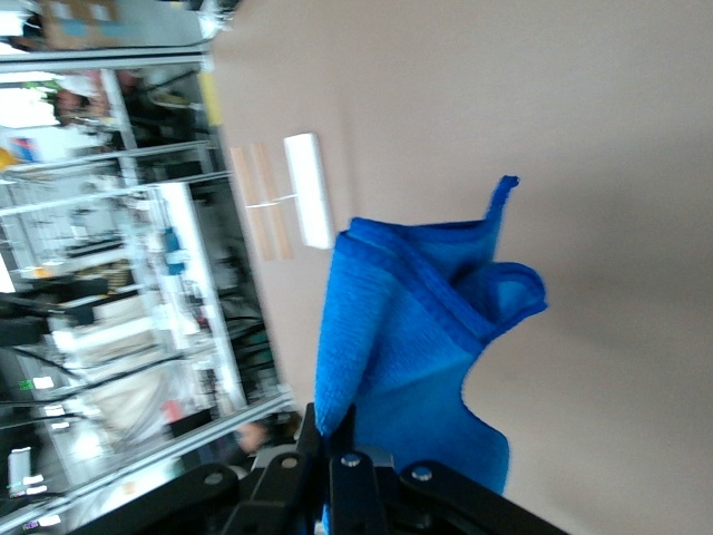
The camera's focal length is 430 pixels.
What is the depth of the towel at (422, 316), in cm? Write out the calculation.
Actual span ≈ 6.3 cm
Opposite edges: (325, 296), (503, 334)
Span in the image = √((503 − 325)² + (334 − 296)²) = 182 px
Depth = focal length × actual span ÷ span in the image = 430 × 6.3 ÷ 182 = 14.9 cm
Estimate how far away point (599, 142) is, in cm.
39.5
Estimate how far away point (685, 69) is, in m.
0.33
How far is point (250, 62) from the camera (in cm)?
102.2
